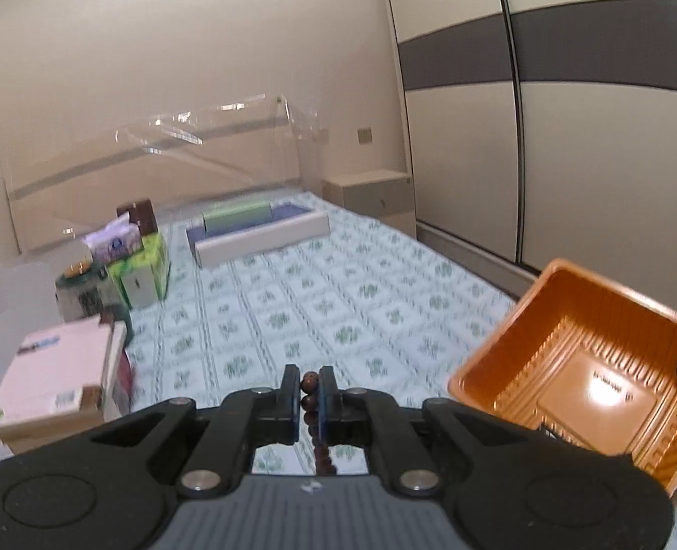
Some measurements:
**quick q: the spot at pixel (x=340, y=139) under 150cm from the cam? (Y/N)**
N

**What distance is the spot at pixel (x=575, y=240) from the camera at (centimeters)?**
Estimated at 117.8cm.

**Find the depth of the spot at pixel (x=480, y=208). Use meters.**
Roughly 1.648m.

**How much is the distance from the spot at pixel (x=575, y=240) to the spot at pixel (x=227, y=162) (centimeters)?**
Roughly 156.6cm.

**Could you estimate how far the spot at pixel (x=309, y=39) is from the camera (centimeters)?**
168.4cm or so.

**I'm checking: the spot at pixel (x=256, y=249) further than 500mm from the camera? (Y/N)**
Y

